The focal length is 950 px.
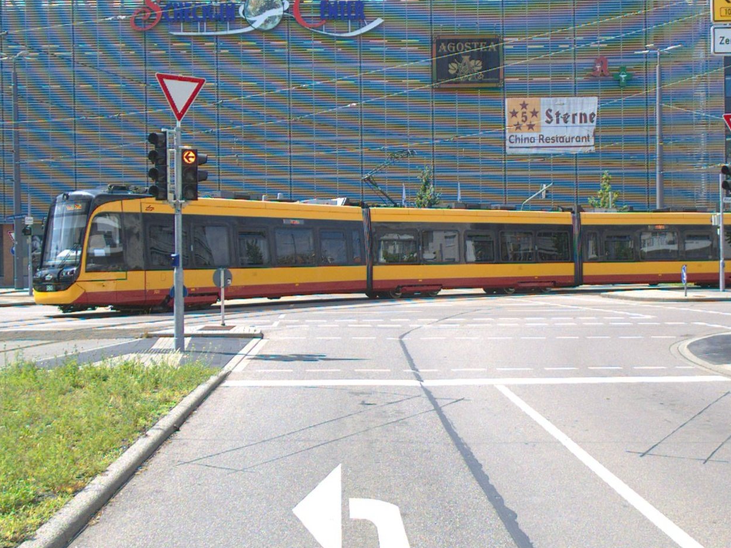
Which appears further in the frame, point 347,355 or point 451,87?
point 451,87

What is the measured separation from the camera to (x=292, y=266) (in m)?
32.2

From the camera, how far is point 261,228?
3141cm

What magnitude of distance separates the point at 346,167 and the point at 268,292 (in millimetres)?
41052

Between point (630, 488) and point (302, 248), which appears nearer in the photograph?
point (630, 488)

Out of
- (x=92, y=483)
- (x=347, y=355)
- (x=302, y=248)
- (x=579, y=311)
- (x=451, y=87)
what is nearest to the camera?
(x=92, y=483)

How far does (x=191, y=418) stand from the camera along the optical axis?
931cm

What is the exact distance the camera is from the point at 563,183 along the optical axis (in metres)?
71.3

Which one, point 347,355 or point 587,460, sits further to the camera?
point 347,355

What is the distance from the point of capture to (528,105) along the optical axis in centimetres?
7112

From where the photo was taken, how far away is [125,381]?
33.1 feet

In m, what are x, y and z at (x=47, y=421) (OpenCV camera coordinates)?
(-2.82, 1.25, 8.51)

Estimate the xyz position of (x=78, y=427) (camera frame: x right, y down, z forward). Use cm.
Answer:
(-249, 127, 834)

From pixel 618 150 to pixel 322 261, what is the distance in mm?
43607

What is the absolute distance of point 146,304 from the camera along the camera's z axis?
27.6 metres

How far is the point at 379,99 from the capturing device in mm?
71328

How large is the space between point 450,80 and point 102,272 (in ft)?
159

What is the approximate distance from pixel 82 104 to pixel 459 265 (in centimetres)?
4356

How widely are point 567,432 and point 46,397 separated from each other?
522 centimetres

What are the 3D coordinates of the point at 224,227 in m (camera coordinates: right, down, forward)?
(-4.43, -1.39, 30.06)

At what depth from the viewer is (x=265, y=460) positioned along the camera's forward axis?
7.45m

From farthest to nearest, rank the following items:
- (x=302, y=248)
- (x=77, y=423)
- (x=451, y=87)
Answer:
1. (x=451, y=87)
2. (x=302, y=248)
3. (x=77, y=423)

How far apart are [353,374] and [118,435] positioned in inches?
223
